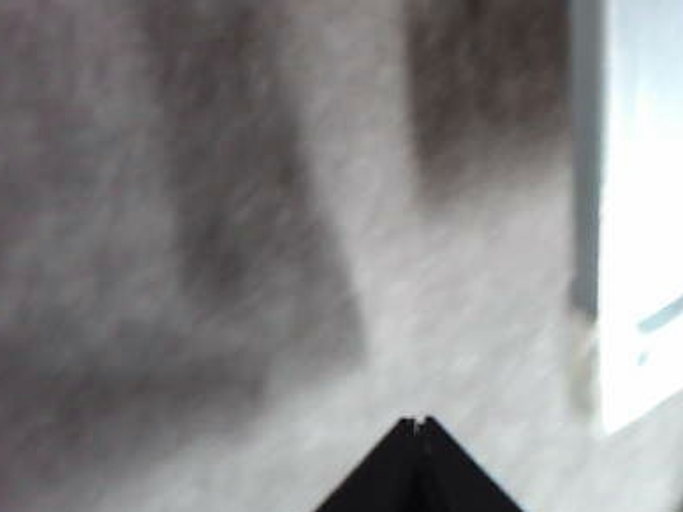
<question>Measure how far the spot at pixel (64, 178) and the spot at pixel (425, 403) are from each other. I need it in inches. No need to be exact.</question>
<answer>3 inches</answer>
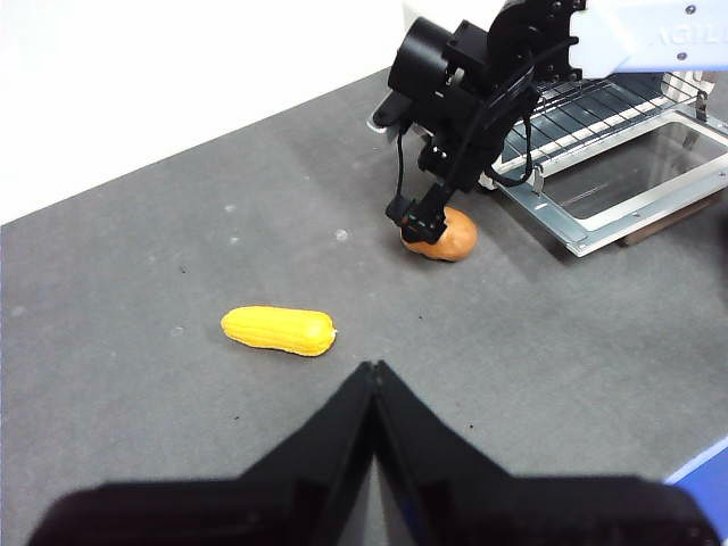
<question>Measure how far the spot at pixel (607, 46) and the spot at pixel (300, 56) are from each other. I need it in inches. No need to be exact.</question>
<answer>23 inches</answer>
